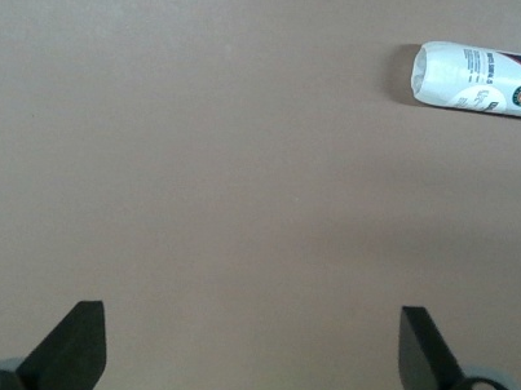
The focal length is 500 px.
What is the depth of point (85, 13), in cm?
62.4
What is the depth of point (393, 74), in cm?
63.7
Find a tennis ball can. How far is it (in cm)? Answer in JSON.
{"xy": [510, 85], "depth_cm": 56.8}
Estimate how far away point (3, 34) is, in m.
0.626
